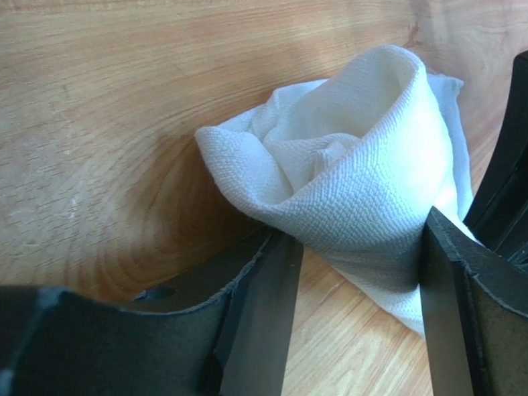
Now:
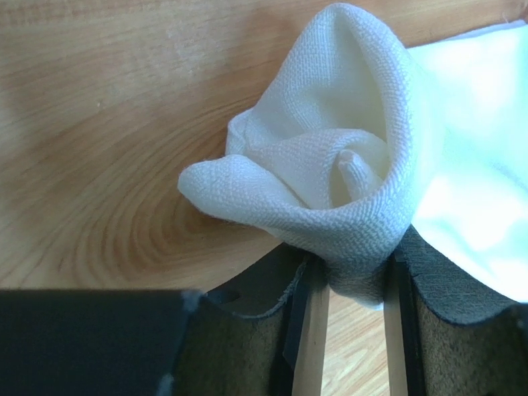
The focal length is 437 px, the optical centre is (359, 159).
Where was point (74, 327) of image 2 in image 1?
on the gripper
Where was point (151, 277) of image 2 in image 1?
hidden
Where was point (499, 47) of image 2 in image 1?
hidden
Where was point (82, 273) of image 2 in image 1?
hidden
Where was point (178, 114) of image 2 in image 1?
[138, 119]
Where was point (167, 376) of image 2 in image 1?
on the gripper
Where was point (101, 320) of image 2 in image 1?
on the gripper
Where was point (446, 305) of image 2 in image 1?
on the gripper
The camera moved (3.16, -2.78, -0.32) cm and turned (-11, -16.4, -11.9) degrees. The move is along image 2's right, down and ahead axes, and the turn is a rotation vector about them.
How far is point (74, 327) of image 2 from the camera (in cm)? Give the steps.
Same point in image 1: it moves with the camera, so can't triangulate
Depth ≈ 3.2 cm
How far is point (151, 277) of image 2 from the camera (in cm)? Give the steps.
Same point in image 1: hidden, so can't triangulate
Depth ≈ 12.5 cm
